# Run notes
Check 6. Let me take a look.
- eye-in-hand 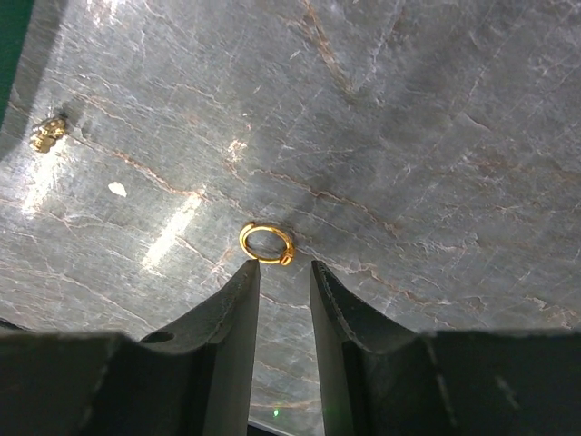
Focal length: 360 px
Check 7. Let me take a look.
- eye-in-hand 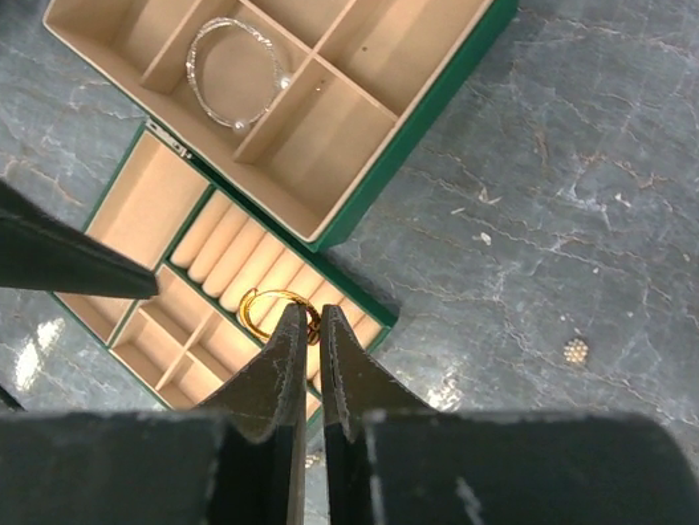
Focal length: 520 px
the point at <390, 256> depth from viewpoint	33.2 cm
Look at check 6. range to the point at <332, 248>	15.4 cm
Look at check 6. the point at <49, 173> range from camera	14.0 cm
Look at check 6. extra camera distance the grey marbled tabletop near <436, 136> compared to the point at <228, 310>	2.5 cm
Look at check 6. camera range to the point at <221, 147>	12.6 cm
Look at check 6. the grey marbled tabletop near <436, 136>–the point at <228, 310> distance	8.6 cm
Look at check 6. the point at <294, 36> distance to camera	10.0 cm
